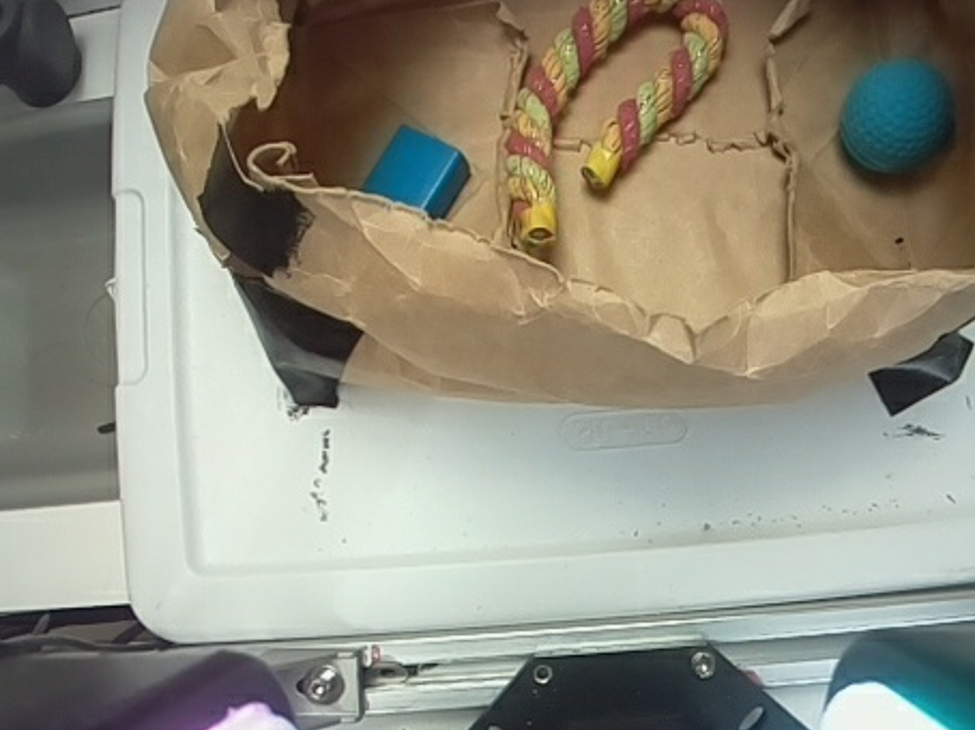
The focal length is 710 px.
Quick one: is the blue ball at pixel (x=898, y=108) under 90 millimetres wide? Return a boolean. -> True
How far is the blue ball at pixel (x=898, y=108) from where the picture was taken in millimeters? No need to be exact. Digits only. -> 253
